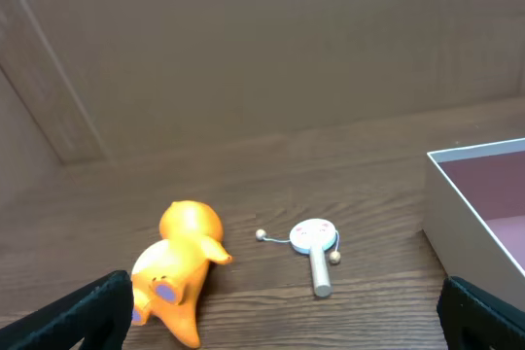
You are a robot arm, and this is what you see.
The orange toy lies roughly 7.0 inches from the fingertips.
